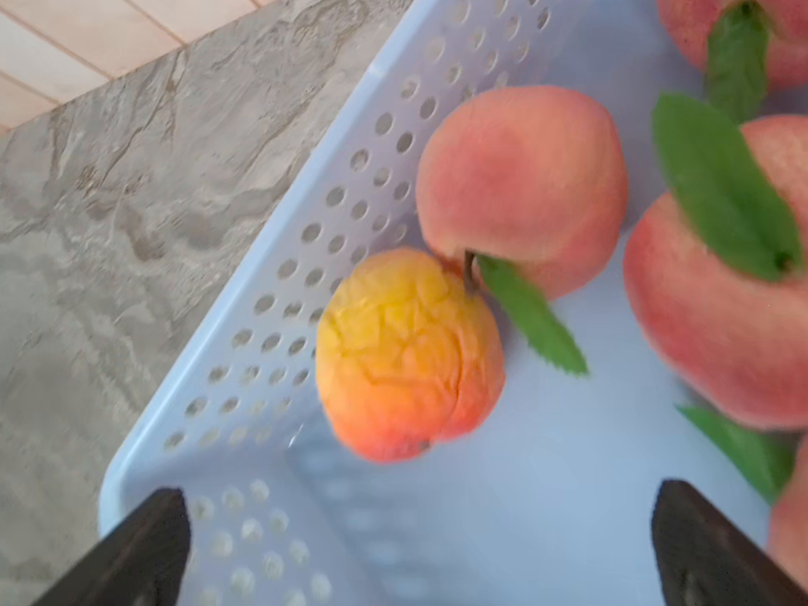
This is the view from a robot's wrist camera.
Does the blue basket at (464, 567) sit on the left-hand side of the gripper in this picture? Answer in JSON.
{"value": false}
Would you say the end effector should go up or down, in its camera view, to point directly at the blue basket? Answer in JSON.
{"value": "down"}
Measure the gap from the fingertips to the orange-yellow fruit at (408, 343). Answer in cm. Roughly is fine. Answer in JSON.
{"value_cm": 7}
